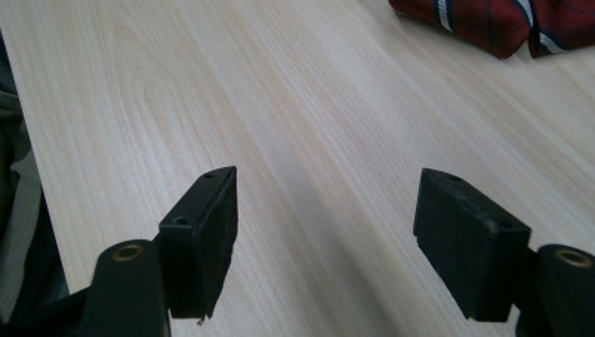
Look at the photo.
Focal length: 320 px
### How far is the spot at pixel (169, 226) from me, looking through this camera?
67 millimetres.

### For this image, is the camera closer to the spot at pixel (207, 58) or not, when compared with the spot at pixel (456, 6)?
Nope.

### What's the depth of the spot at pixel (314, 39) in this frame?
175 millimetres.

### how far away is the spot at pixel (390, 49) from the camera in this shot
168 millimetres.

